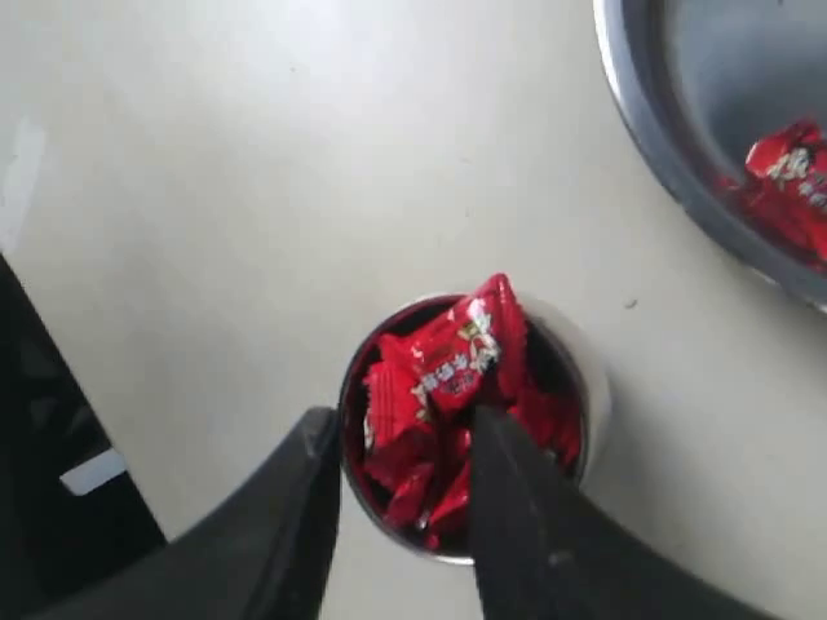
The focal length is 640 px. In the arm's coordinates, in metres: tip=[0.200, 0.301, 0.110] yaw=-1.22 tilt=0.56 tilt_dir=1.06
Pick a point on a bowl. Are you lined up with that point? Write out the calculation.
Bowl: pixel (547, 354)
Spot straight below the gripper: (463, 424)
Gap right in the image ≈ 0.018 m
Gap up in the image ≈ 0.018 m
Image right, in the arm's axes = (cos(yaw), sin(yaw)) = (cos(-1.22), sin(-1.22)) = (0.344, -0.939)
Image up, in the arm's axes = (-sin(yaw), cos(yaw)) = (0.939, 0.344)
Move = gap right × image right + gap up × image up = 0.018 × (0.344, -0.939) + 0.018 × (0.939, 0.344) = (0.023, -0.011) m
New position = tip + move = (0.200, 0.301) + (0.023, -0.011) = (0.223, 0.290) m
Distance to move = √(0.023² + (-0.011)²) = 0.025 m
Lined up (within 0.02 m)? 0.025 ≥ 0.02, so no
